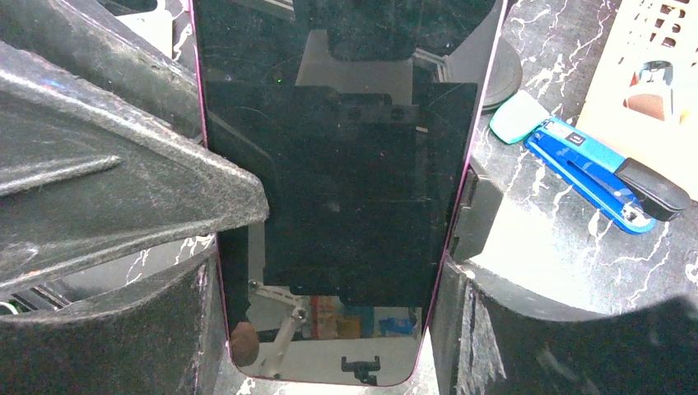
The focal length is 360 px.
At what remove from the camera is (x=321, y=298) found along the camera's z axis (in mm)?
121

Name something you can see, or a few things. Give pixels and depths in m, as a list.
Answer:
- phone [338,189]: 0.102 m

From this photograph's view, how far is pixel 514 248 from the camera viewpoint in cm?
37.3

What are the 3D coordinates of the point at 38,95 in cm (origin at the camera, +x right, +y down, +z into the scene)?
(-5.9, -2.0, 6.6)

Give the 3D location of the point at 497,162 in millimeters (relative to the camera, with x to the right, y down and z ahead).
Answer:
(166, -43, 400)

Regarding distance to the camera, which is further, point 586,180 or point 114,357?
point 586,180

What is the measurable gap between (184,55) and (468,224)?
0.477 metres

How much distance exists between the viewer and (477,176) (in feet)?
0.341

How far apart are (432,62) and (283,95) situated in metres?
0.038

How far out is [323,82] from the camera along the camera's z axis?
9.0 centimetres

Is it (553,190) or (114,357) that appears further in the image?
(553,190)

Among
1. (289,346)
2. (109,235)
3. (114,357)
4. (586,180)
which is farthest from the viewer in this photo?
(586,180)

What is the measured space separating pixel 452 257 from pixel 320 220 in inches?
1.70

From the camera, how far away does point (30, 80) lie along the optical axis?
6.6 centimetres

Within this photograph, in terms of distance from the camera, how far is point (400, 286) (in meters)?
0.118

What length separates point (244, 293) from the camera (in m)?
0.119

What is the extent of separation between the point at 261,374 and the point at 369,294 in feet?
0.194

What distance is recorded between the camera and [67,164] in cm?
7.6
